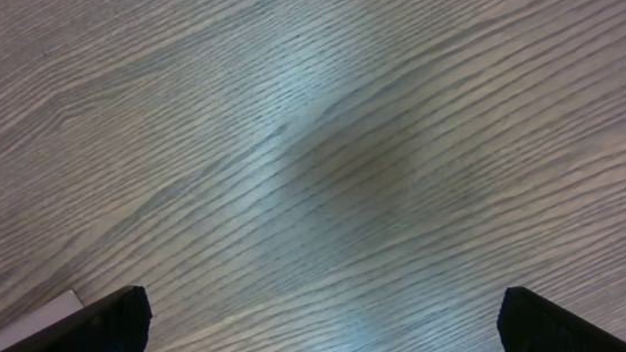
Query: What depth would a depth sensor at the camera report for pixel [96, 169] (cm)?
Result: 29.3
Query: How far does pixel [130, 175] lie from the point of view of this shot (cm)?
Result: 29.2
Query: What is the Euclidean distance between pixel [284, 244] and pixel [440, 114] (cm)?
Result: 15.7
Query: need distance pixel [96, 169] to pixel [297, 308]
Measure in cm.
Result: 19.6
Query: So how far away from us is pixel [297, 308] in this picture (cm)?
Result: 30.4
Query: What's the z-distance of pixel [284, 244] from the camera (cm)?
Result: 29.6
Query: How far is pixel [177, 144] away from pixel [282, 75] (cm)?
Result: 9.7
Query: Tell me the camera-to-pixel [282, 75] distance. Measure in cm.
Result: 27.4
